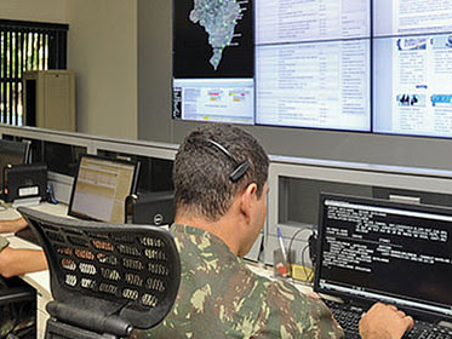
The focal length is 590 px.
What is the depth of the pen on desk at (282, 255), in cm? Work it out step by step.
Edge pixels: (276, 226), (285, 277)
Physical span ≈ 18.7 cm
Apparent span = √((285 - 276)² + (277 - 226)²) = 52 px
Distance from the camera = focal length · physical span / apparent span = 590 · 18.7 / 52 = 212.2 cm
